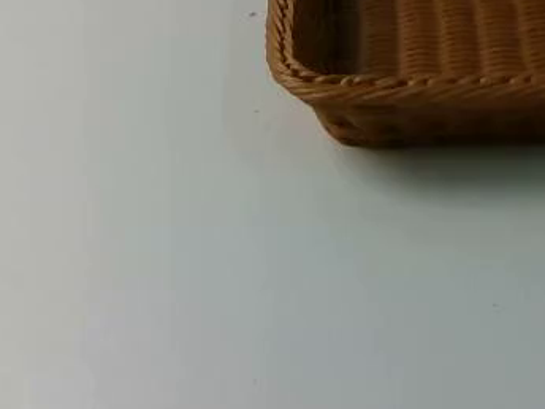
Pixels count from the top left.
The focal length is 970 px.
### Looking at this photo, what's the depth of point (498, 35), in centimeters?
roughly 61.6 centimeters

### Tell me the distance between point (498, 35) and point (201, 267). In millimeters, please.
roughly 251 millimeters

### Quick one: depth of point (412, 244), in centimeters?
roughly 51.2 centimeters

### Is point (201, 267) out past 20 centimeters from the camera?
yes

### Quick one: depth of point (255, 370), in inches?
roughly 18.4 inches

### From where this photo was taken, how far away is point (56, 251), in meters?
roughly 0.528 meters

